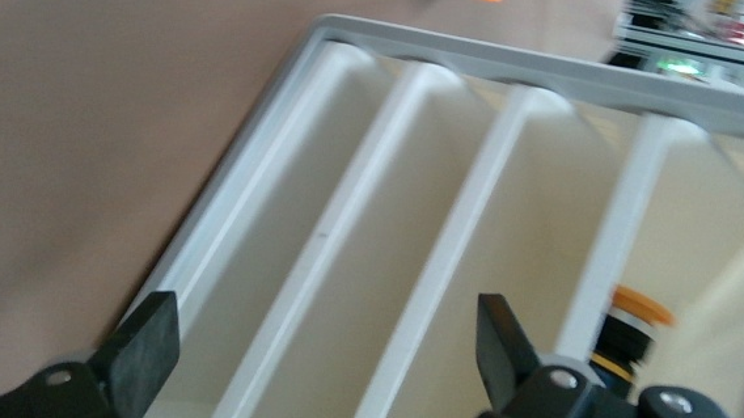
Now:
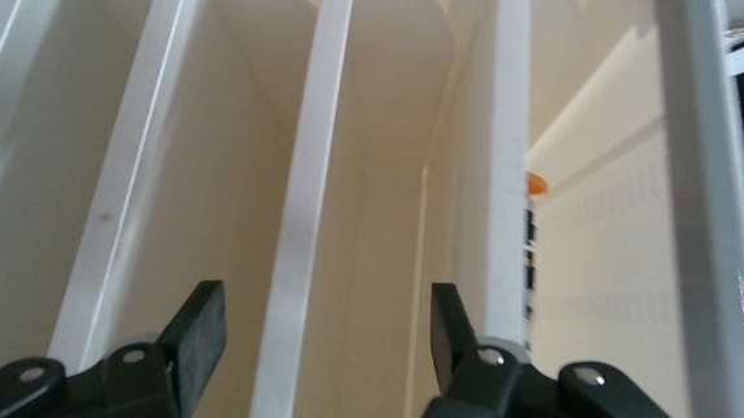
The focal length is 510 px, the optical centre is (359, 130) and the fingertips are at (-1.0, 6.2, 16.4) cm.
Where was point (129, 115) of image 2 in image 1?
[352, 175]
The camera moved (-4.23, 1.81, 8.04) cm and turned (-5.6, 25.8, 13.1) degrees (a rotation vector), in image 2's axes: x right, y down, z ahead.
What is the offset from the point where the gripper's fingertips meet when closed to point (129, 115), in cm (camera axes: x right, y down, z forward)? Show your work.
Same point in image 1: (352, 175)
Lens distortion: small
Corrected for the turn = (352, 175) rotated by (5.6, -25.8, -13.1) degrees = (113, 156)
Disparity in y = 156 − 115 = 41 px
Pixels from centre = 156 − 130 = 26 px
Depth = (focal length × move down − pixels from centre × move ahead) ÷ disparity = (510 × 1.81 − 26 × 8.04) ÷ 41 = (923.1 − 209.04) ÷ 41 = 714.06 ÷ 41 = 17.4 cm
Right of the camera = (x − centre x) × depth ÷ focal length = (129 − 359) × 17.4 ÷ 510 = -7.8 cm
Down from the camera = (y − centre y) × depth ÷ focal length = (115 − 130) × 17.4 ÷ 510 = -0.5 cm
From the fingertips = (right, down, depth) − fingertips = (-7.8, -0.5, 17.4) − (-1.0, 6.2, 16.4) = (-6.8, -6.7, 1.0) cm
Would the fingertips close on that exact spot? no
